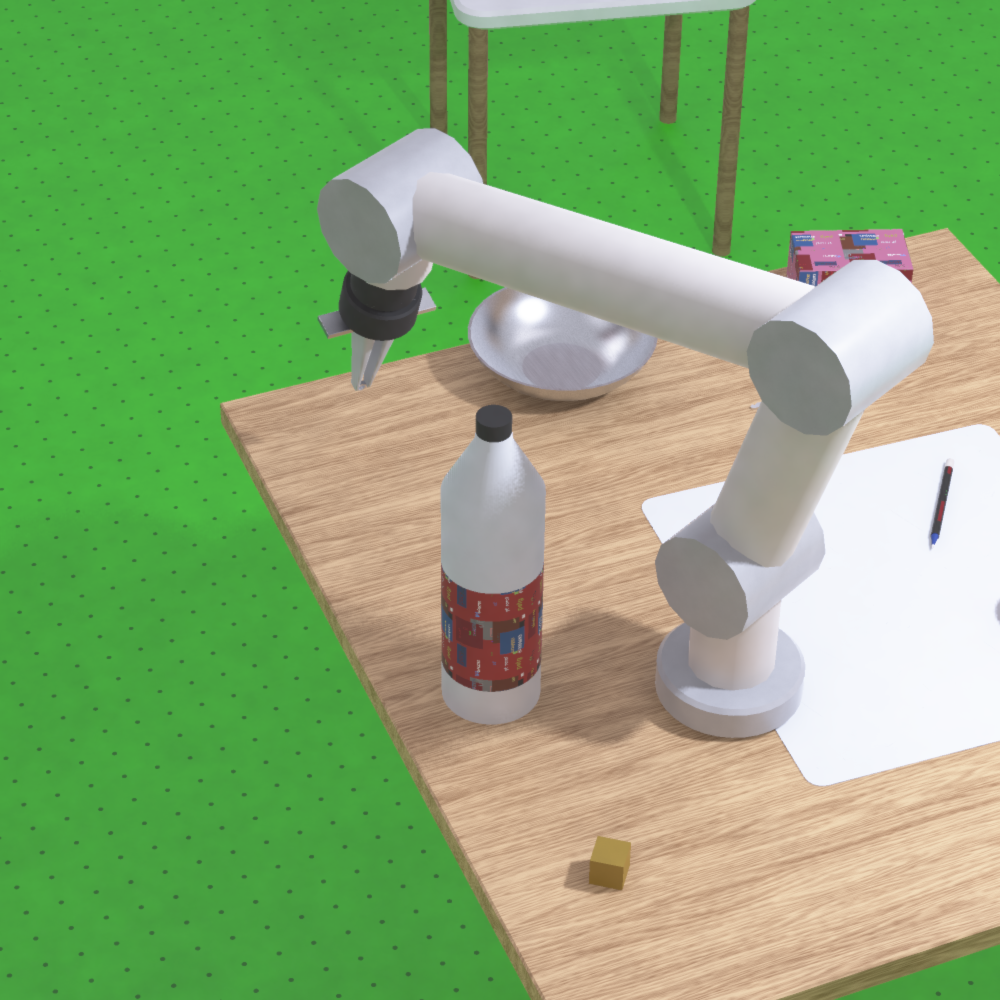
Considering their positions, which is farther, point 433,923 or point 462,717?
point 433,923

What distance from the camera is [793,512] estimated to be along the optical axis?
87.40 inches

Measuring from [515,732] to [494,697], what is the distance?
0.129 ft

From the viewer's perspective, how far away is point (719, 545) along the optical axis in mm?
2264

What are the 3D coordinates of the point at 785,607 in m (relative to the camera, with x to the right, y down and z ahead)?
(0.263, 0.099, 2.510)

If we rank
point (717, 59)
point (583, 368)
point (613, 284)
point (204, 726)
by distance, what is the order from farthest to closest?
point (717, 59), point (204, 726), point (583, 368), point (613, 284)

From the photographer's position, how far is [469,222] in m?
2.286

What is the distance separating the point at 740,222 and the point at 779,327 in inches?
86.38

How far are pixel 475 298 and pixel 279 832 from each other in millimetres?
1107

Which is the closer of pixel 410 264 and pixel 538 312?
pixel 410 264

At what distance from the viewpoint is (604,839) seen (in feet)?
7.386

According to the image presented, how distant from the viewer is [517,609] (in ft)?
7.583

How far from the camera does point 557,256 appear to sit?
2232mm

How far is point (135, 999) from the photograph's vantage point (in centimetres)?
305.8

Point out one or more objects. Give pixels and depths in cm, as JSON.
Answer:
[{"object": "bowl", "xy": [554, 348], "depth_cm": 280.4}, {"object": "pen", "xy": [942, 501], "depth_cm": 261.5}]

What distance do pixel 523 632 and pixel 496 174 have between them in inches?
82.73

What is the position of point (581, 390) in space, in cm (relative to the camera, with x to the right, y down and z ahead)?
(8.0, -10.8, 268.1)

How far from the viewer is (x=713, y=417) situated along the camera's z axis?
2726mm
